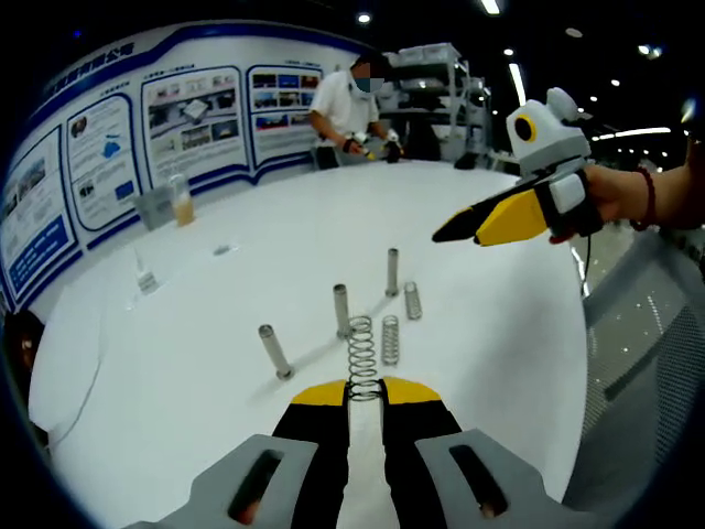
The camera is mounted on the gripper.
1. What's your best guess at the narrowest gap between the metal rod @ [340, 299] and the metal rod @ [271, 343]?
58 mm
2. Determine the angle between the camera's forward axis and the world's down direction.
59°
